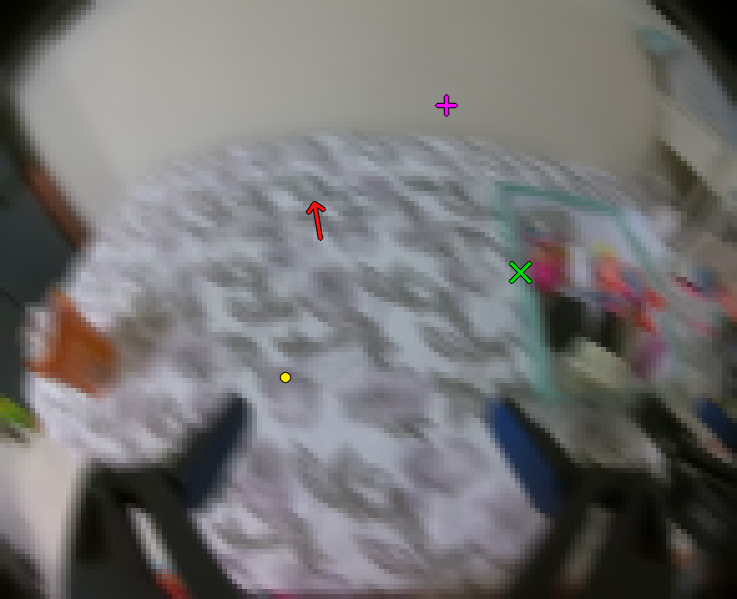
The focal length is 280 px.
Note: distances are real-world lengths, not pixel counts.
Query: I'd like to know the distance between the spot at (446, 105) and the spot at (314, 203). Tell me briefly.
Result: Straight line: 33.9 cm.
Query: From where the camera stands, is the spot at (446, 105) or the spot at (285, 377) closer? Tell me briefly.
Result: The nearer one is the spot at (285, 377).
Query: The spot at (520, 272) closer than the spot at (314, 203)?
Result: Yes
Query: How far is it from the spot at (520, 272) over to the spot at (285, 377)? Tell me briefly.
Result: Best guess: 25.9 cm.
